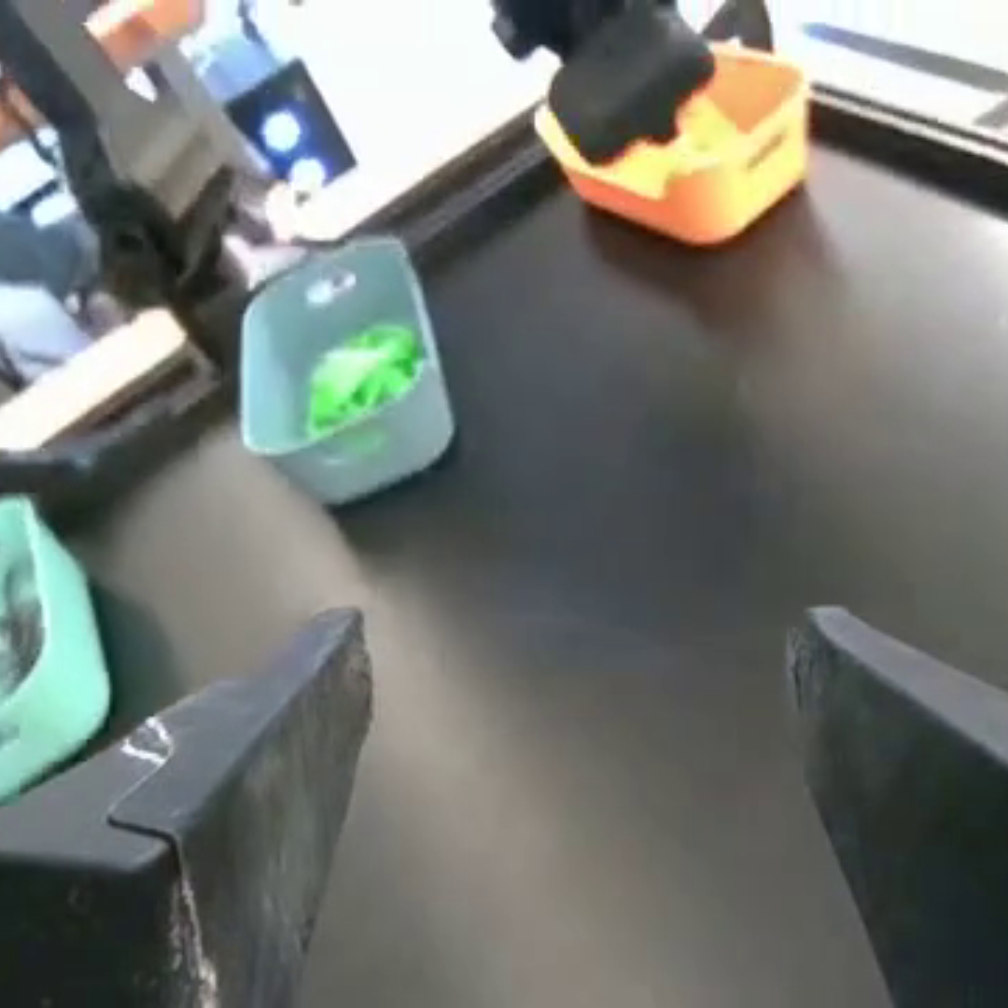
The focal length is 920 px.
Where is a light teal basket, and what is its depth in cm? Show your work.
Position in the image: (348, 292)
Edge pixels: (241, 399), (434, 350)
Apparent size = √((434 − 241)² + (399 − 350)²) = 199 px
True size ≈ 11.2 cm
Depth = focal length × true size / apparent size = 920 × 11.2 / 199 = 51.8 cm
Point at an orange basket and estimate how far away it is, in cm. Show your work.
Position in the image: (701, 183)
Edge pixels: (578, 194), (807, 109)
Apparent size = √((807 − 578)² + (194 − 109)²) = 244 px
True size ≈ 14.3 cm
Depth = focal length × true size / apparent size = 920 × 14.3 / 244 = 53.9 cm
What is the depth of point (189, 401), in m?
0.596
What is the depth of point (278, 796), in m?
0.075
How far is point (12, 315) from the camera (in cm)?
165.9
